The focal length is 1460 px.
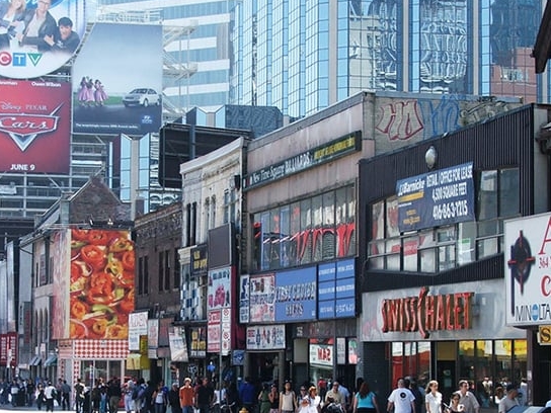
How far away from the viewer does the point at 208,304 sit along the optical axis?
183 feet

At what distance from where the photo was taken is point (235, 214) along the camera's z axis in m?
53.5

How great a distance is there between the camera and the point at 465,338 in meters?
35.4

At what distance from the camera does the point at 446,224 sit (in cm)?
3649

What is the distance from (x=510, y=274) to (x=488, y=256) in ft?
11.0

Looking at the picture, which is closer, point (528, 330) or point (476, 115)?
point (528, 330)

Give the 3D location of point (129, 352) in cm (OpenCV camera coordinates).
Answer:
(-726, 726, 7233)

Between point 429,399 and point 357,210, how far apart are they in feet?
37.9

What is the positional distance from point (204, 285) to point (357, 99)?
666 inches

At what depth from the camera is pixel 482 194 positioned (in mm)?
34799

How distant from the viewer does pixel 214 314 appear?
54.7 meters

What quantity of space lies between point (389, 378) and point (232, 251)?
1294 centimetres

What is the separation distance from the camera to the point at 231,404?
46.2 m

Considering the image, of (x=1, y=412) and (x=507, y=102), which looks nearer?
(x=507, y=102)

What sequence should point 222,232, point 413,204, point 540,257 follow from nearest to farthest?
point 540,257
point 413,204
point 222,232

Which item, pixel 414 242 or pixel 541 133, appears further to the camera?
pixel 414 242

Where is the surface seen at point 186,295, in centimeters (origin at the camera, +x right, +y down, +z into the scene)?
(-362, 362, 5954)

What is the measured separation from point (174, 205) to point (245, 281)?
11.8m

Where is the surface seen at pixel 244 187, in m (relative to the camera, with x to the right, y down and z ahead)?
(-1.12, -0.68, 52.60)

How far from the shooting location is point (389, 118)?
138 feet

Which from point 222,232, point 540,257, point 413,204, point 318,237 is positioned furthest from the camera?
point 222,232

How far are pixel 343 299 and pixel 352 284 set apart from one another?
0.91m

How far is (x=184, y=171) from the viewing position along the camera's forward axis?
60.4m
